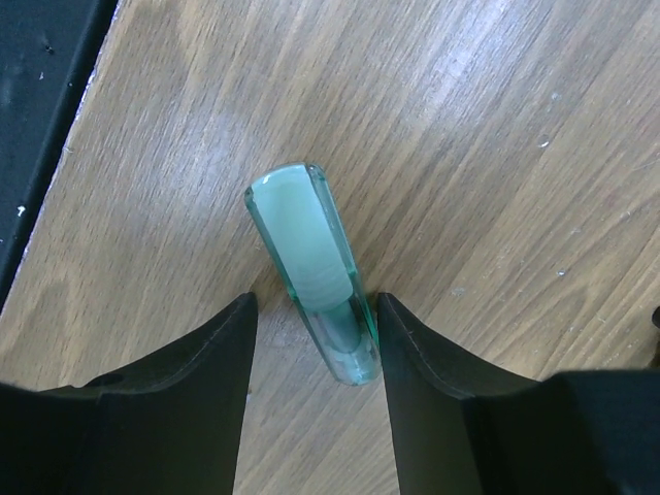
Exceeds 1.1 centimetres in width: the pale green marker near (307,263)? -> yes
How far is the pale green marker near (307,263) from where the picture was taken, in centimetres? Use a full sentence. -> Relative to the camera, the pale green marker near (307,263) sits at a depth of 13.5 centimetres.
